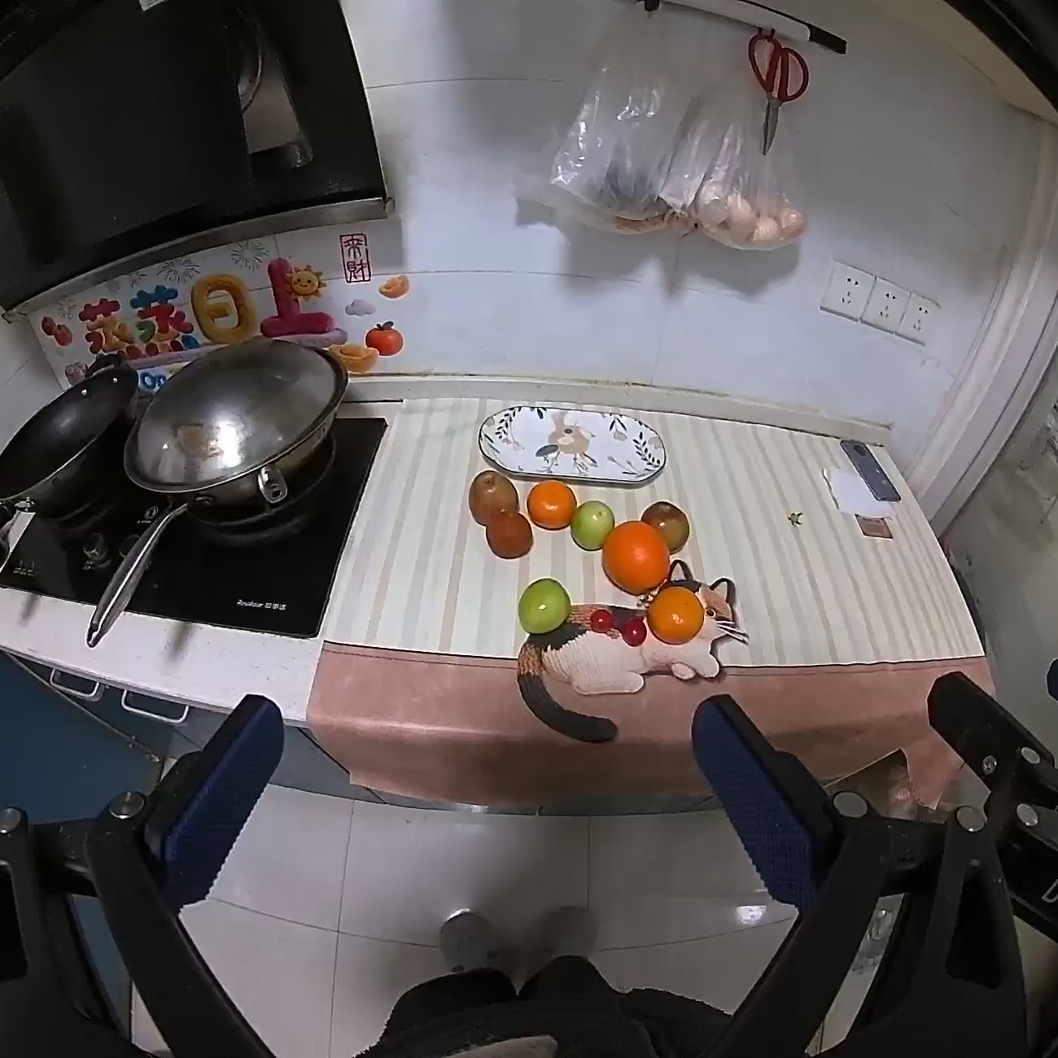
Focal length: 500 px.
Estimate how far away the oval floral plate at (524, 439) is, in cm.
75.4
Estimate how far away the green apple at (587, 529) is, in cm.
60.2
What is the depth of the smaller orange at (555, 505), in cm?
64.6
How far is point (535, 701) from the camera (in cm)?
50.1
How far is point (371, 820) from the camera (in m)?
1.093
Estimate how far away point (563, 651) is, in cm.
53.6
